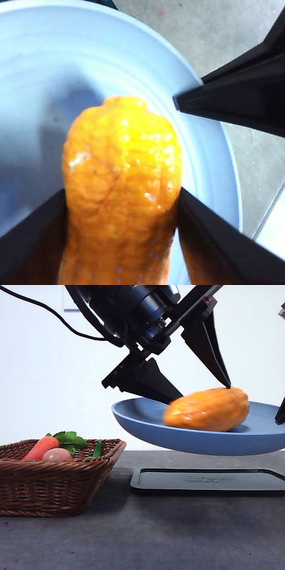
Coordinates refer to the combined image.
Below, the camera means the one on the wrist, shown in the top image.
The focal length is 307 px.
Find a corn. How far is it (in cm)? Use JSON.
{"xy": [121, 184], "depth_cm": 9.5}
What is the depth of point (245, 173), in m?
0.35
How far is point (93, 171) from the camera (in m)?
0.10
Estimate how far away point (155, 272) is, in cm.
10.1
